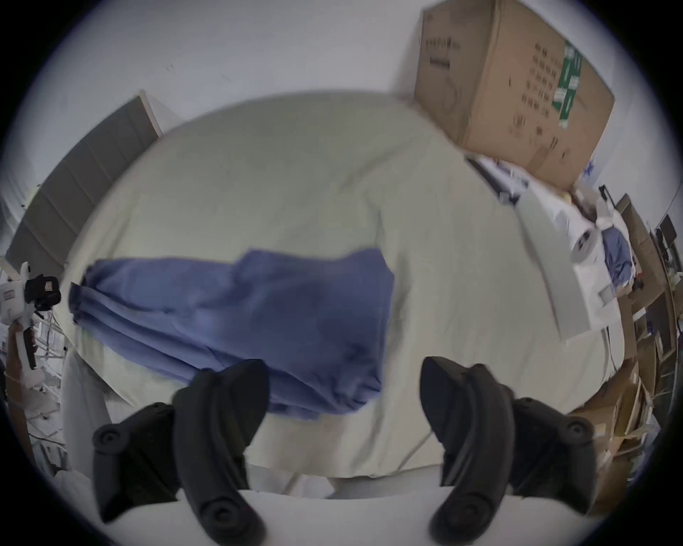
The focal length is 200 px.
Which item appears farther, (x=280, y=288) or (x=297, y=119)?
(x=297, y=119)

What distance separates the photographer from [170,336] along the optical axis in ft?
0.614

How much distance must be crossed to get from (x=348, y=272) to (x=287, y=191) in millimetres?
179

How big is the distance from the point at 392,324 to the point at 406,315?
0.019 m

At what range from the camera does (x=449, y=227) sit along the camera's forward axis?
0.898ft

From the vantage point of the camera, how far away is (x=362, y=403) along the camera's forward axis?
6.53 inches

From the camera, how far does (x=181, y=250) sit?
25.2cm

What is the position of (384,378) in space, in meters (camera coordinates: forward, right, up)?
(0.181, 0.042, -0.104)

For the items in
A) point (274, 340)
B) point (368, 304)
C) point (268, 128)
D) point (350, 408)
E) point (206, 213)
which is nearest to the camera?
point (350, 408)

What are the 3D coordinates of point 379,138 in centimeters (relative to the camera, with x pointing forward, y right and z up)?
(40.7, 9.0, 32.0)

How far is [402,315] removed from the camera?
21.2cm

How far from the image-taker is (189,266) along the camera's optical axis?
0.779 ft

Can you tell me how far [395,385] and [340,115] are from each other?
0.671 m

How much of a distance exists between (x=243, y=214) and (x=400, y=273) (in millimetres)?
246

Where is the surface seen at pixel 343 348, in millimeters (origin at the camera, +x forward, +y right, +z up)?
(188, 2, -73)

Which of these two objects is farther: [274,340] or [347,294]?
[347,294]

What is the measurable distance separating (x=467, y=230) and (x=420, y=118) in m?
0.533

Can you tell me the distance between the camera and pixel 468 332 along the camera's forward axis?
199mm

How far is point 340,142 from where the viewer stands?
39.1 centimetres

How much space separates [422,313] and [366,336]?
7.1 centimetres

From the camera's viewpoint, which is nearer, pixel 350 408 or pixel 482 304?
pixel 350 408

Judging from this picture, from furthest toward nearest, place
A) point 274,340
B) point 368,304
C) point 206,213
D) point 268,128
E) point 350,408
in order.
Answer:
point 268,128 > point 206,213 > point 368,304 > point 274,340 > point 350,408

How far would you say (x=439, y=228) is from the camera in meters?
0.272
